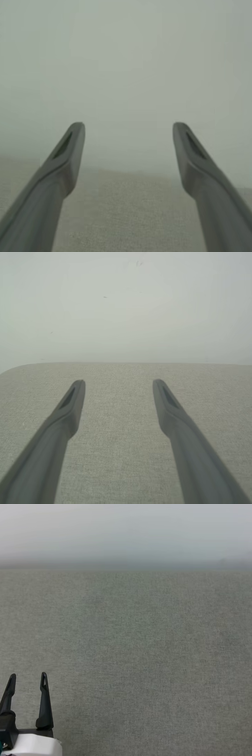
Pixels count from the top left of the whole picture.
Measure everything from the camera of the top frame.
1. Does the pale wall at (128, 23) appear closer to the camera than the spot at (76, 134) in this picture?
No.
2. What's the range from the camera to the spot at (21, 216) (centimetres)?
6.2 cm.
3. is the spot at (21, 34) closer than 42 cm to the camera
No.
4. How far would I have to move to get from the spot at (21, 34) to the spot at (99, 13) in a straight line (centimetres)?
20.9 cm.
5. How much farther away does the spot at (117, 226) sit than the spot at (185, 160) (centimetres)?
23.9 cm.
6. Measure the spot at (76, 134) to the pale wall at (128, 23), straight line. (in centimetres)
48.1 cm.
